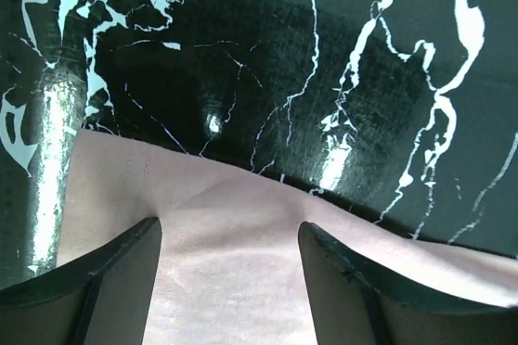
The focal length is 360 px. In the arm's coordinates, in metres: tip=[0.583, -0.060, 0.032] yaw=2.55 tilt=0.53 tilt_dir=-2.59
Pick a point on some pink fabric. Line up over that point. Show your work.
Pink fabric: pixel (229, 337)
Spot straight below the gripper: (225, 221)
Offset right in the picture ≈ 0.004 m
Offset up in the picture ≈ -0.072 m
Picture right, in the arm's axes = (cos(yaw), sin(yaw)) = (cos(2.55), sin(2.55)) = (-0.830, 0.558)
Picture up, in the arm's axes = (-sin(yaw), cos(yaw)) = (-0.558, -0.830)
Move = offset right * picture right + offset up * picture up = 0.004 * (-0.830, 0.558) + (-0.072) * (-0.558, -0.830) = (0.037, 0.062) m
Target = tip + move = (0.583, -0.060) + (0.037, 0.062) = (0.620, 0.002) m
Distance to move = sqrt(0.037^2 + 0.062^2) = 0.072 m
Already lined up (within 0.02 m)? 0.072 >= 0.02, so no
